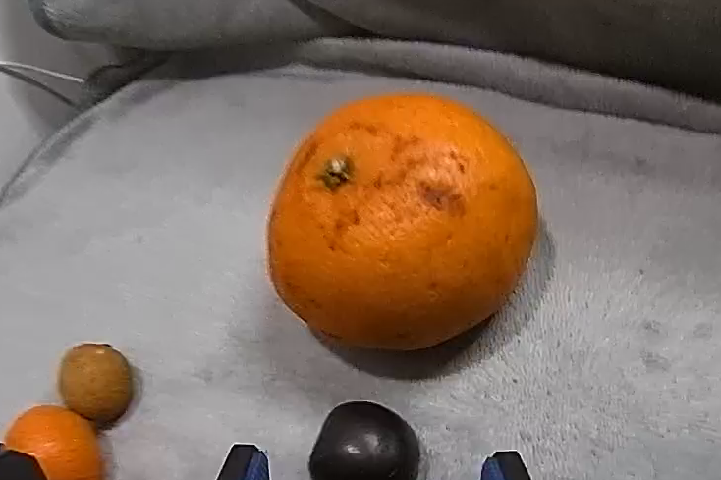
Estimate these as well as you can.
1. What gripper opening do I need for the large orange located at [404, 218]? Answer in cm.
It's about 6.9 cm across.
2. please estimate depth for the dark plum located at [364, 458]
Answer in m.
Approximately 0.136 m.
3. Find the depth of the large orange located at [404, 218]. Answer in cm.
13.3 cm or so.
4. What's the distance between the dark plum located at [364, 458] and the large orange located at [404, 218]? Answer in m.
About 0.055 m apart.
